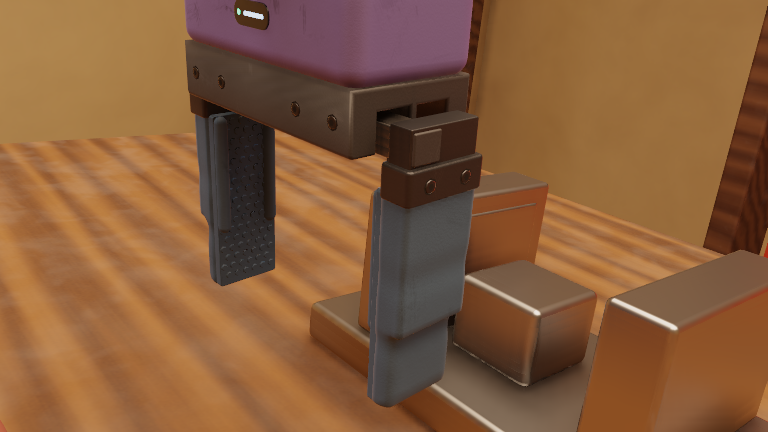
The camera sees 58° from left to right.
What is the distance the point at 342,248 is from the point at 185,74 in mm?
1653

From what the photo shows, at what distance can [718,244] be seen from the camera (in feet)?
4.86

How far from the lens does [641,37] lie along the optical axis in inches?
89.80

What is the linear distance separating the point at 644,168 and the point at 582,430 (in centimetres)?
223.5

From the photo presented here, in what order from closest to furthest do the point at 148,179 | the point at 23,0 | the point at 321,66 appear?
the point at 321,66 < the point at 148,179 < the point at 23,0

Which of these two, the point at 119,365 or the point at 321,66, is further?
the point at 119,365

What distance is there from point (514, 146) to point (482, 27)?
490mm

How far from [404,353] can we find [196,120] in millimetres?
128

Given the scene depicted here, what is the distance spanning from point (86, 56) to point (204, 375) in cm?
171.7

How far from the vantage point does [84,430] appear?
0.30 meters

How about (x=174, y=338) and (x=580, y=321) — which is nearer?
(x=580, y=321)

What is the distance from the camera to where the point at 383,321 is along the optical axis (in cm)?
21.5

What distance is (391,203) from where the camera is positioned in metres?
0.20

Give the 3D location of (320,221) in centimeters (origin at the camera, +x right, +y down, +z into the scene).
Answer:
(-5.3, 0.5, 57.8)

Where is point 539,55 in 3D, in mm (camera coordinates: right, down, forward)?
(582, -601, 2597)

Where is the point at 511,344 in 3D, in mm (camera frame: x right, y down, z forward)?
(59, 60, 322)

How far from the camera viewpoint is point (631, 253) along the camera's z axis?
1.915 ft

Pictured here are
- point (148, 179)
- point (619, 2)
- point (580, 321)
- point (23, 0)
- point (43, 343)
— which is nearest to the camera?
point (580, 321)

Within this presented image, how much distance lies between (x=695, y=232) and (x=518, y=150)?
2.482 feet

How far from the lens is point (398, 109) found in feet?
0.68

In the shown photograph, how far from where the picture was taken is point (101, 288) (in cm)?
42.2

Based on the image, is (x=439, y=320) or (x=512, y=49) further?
(x=512, y=49)

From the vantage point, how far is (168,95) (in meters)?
2.01
